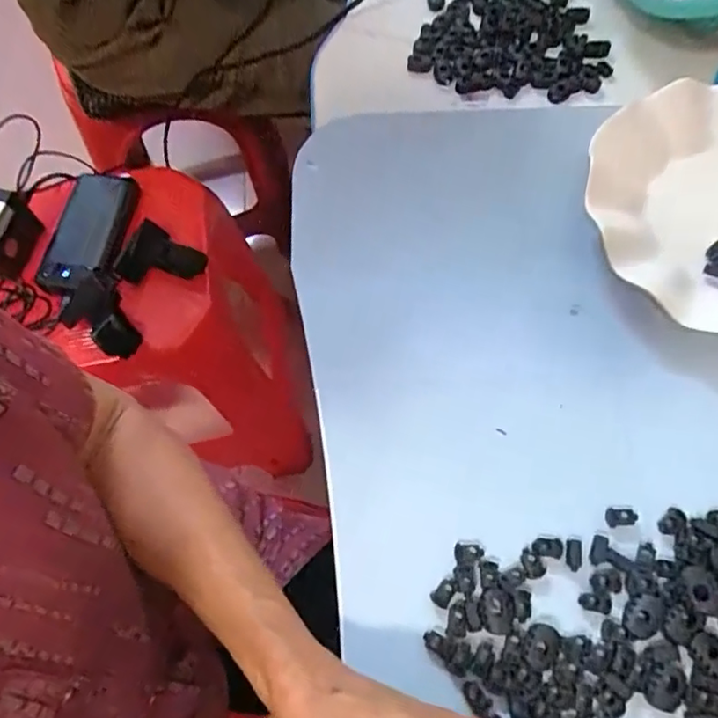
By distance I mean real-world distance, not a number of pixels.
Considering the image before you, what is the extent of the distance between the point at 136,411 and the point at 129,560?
0.09 metres

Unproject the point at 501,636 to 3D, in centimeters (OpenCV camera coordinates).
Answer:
(7.2, 14.0, 29.8)

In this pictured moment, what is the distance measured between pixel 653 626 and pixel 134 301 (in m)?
0.57

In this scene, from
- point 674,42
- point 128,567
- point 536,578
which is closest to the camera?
point 536,578

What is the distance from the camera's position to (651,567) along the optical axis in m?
0.31

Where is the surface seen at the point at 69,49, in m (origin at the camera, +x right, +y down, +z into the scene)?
(-0.360, -0.385, 0.733)

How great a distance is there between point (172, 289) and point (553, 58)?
0.46m

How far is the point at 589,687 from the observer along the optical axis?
289 millimetres

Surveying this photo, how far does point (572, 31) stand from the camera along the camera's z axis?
55.9cm

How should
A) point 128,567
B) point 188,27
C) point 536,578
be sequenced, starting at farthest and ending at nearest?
point 188,27 → point 128,567 → point 536,578

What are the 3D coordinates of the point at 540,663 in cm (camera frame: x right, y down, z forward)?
(9.0, 15.1, 29.3)

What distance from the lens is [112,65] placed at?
74.5cm

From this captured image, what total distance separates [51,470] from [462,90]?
46.9 centimetres

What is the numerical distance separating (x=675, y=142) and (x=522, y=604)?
12.17 inches

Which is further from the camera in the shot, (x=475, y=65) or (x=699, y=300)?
(x=475, y=65)

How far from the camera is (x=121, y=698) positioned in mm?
342

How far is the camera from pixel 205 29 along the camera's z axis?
701 mm

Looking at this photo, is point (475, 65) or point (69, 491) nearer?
point (69, 491)

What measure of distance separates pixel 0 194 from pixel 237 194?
874 millimetres

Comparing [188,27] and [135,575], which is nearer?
[135,575]

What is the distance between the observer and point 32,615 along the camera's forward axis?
10.38 inches

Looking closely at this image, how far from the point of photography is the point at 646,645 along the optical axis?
0.966ft

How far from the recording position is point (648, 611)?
29.9 cm
